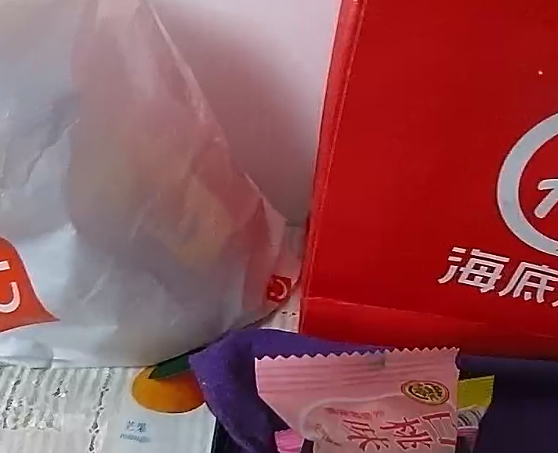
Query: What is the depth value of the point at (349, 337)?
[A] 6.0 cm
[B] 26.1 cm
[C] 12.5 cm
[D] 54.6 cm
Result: B
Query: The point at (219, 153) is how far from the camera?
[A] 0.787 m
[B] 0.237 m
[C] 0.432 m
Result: B
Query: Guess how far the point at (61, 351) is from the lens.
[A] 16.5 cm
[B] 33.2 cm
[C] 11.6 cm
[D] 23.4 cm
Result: D
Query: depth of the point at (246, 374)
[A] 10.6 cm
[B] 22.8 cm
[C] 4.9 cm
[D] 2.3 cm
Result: B
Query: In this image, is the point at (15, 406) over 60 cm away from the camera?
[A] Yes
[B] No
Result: B
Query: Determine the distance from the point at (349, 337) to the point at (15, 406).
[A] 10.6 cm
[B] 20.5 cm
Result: B
